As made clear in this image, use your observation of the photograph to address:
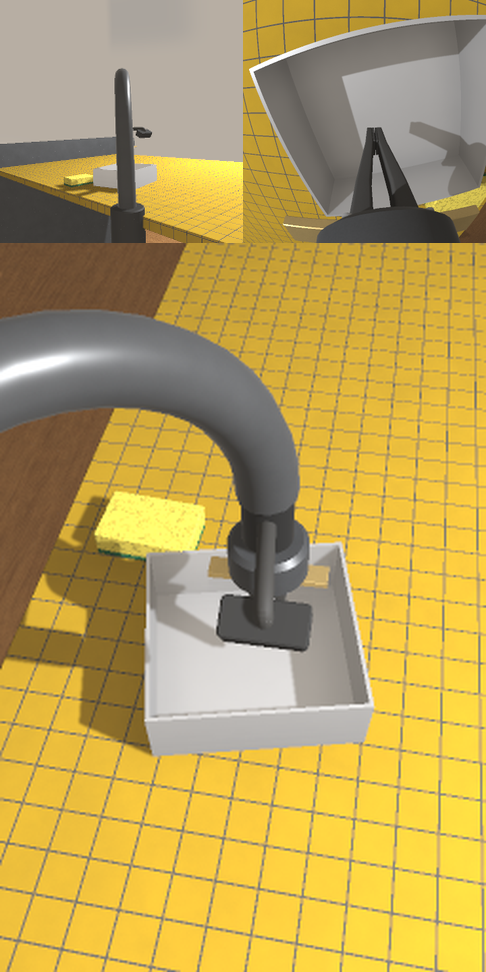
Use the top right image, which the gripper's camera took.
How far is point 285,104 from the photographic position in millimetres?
162

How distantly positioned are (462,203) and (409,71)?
0.234 metres

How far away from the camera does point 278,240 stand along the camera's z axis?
393 mm

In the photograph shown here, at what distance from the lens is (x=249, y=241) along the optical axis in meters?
0.440

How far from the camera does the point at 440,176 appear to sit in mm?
209

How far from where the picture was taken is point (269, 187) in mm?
277

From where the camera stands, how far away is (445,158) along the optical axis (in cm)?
23.6

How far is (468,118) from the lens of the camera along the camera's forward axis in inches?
7.20

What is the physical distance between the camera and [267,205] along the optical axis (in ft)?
1.008

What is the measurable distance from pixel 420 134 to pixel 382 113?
58 mm

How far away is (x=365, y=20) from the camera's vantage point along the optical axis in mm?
160

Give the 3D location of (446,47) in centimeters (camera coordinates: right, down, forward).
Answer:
(9.0, -8.0, 16.7)

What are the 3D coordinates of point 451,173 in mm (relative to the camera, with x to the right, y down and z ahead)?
(114, 68, 208)

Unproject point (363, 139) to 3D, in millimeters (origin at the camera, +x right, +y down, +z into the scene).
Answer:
(-1, 22, 221)

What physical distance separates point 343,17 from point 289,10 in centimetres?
6.1

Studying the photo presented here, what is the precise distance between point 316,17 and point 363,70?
0.251ft
